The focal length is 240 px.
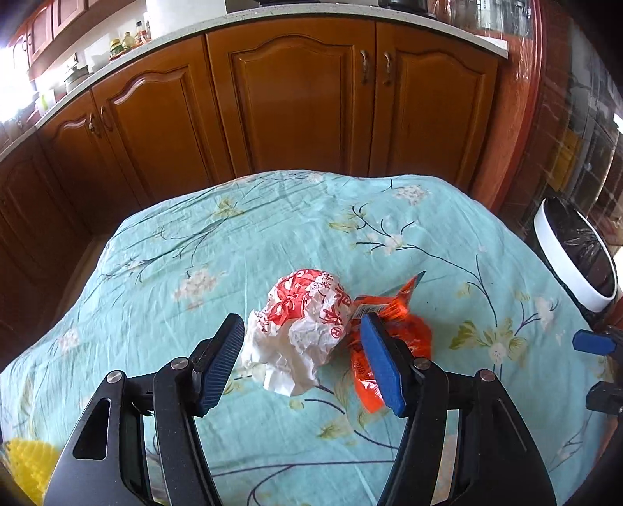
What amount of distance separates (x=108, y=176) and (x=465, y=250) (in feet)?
3.608

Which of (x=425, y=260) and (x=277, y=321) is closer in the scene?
(x=277, y=321)

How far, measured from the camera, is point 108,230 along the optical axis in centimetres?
90.3

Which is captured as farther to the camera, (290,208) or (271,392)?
(290,208)

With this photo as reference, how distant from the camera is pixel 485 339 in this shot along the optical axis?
142 millimetres

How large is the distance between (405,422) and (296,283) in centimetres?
11.8

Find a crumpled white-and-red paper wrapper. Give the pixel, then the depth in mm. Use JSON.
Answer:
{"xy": [304, 323], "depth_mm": 121}

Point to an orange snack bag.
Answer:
[393,334]

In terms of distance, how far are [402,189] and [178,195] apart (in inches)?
31.70

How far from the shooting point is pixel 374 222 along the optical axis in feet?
0.781

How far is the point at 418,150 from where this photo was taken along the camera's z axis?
0.685 metres

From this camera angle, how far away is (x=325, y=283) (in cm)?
13.4

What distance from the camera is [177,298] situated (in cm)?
19.2

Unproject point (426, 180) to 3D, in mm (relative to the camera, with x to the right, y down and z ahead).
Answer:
(176, -105, 289)

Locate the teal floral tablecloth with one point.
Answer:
[272,233]

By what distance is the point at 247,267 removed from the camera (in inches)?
8.28

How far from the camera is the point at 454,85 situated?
485mm

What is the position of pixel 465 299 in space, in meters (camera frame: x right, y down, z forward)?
(0.143, 0.038, 0.169)

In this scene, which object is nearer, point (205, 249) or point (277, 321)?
point (277, 321)

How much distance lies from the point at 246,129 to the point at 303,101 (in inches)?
7.43
